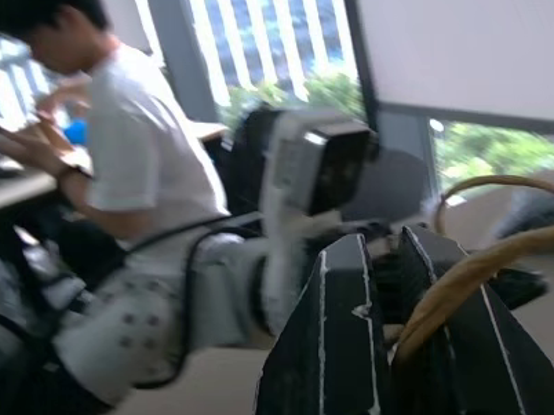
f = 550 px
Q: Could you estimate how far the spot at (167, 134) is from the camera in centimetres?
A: 101.5 centimetres
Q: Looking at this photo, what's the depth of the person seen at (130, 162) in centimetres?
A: 99.4 centimetres
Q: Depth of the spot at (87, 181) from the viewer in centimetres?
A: 101.4 centimetres
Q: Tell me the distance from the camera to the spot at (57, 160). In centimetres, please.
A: 101.1 centimetres
